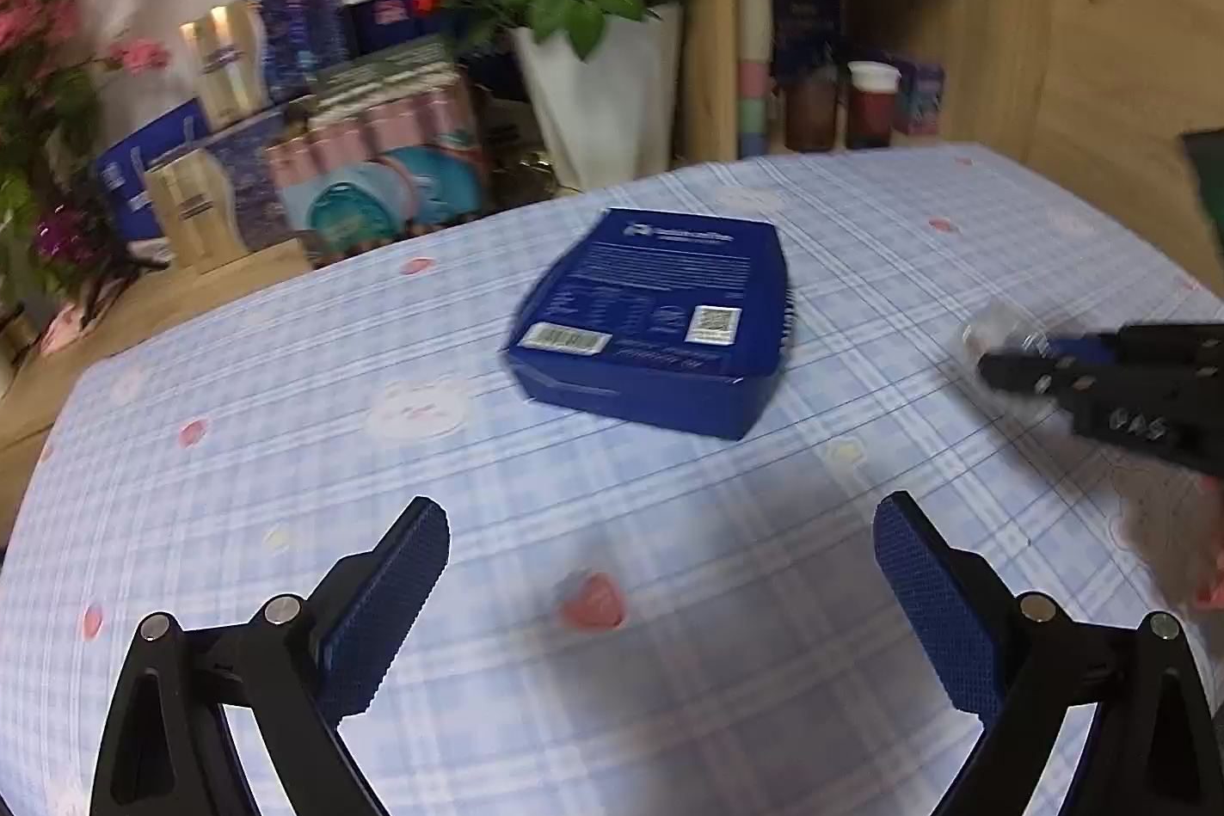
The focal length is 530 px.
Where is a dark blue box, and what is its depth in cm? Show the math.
Pixel: (651, 315)
Edges: (530, 291), (790, 339)
Apparent size = √((790 - 530)² + (339 - 291)²) = 264 px
Physical size ≈ 13.9 cm
Distance = focal length × physical size / apparent size = 530 × 13.9 / 264 = 27.9 cm
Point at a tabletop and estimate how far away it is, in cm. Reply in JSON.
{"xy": [230, 463], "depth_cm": 24.2}
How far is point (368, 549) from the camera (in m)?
0.20
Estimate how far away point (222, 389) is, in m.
0.29
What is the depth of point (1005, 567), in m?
0.18
